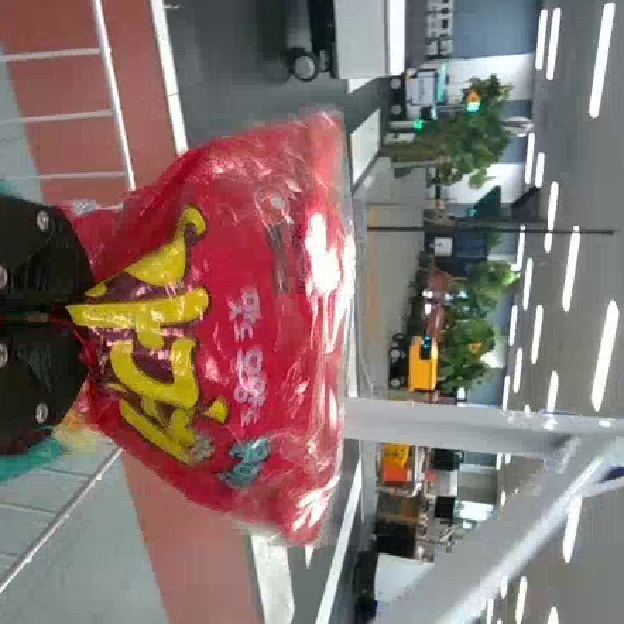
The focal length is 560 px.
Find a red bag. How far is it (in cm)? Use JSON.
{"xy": [215, 322], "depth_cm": 18.1}
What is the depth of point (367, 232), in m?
6.021
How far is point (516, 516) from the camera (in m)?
0.207
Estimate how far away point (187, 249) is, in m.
0.179
